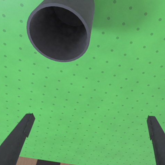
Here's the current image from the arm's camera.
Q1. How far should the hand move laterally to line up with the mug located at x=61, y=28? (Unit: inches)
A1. 2.6 inches left.

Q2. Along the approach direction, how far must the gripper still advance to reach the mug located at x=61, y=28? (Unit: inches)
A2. 7.4 inches.

